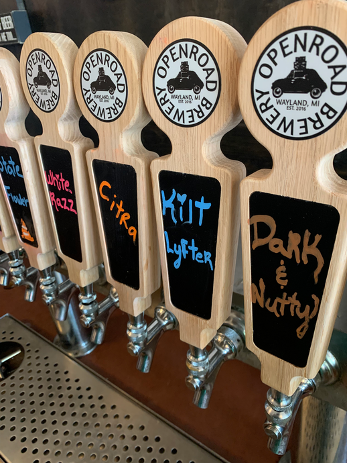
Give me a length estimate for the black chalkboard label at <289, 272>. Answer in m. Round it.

Roughly 0.12 m

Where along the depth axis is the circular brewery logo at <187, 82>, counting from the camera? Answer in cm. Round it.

Roughly 32 cm

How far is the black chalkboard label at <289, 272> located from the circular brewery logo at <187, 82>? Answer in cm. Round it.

Roughly 15 cm

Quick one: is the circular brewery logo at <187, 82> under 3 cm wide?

No

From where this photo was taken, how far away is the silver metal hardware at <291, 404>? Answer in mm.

Roughly 400 mm

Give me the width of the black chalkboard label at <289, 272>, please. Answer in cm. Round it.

Roughly 5 cm

